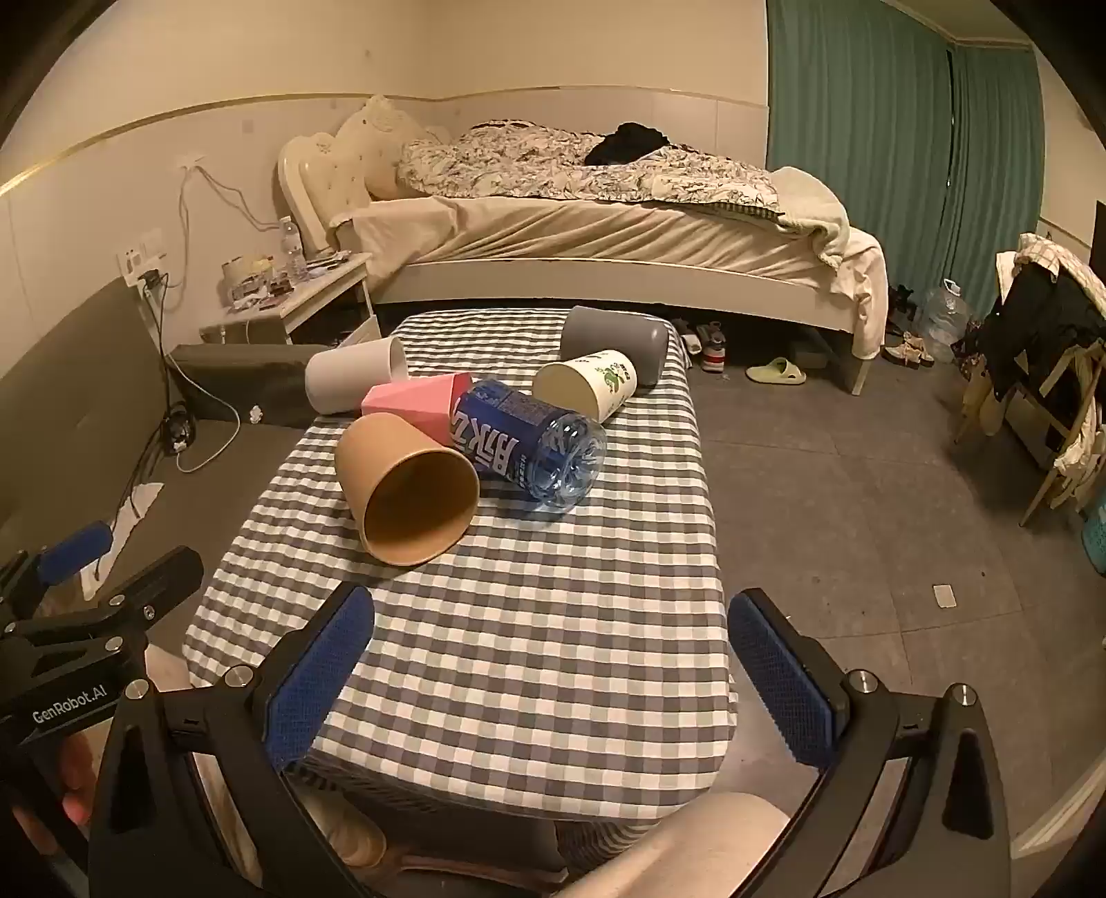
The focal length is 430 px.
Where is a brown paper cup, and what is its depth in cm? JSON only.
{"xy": [413, 490], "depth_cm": 32.9}
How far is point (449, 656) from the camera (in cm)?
23.4
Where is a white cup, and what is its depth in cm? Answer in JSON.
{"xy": [593, 385], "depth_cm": 33.2}
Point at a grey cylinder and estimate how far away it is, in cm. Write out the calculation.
Pixel: (589, 329)
Endpoints: (564, 324), (665, 357)
Apparent size = √((665 - 564)² + (357 - 324)²) = 106 px
Real size ≈ 10.7 cm
Distance from the camera = focal length · real size / apparent size = 430 · 10.7 / 106 = 43.4 cm
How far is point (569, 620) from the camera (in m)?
0.25
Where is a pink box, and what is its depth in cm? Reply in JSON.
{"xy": [424, 403], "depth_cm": 33.6}
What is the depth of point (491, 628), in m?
0.25
